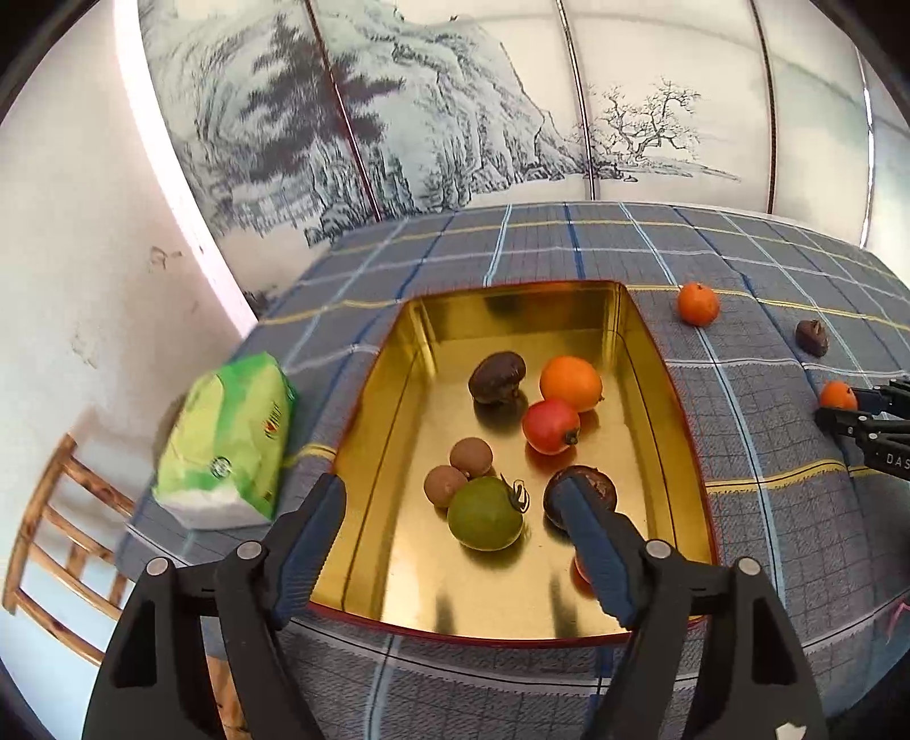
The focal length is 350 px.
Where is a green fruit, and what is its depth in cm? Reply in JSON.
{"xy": [484, 510], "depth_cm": 15.7}
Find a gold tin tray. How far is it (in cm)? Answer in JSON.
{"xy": [396, 566], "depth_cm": 17.4}
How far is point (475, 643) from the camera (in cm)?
10.0
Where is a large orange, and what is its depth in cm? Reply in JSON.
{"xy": [570, 378], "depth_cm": 20.2}
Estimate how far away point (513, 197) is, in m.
0.69
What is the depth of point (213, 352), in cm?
87.8
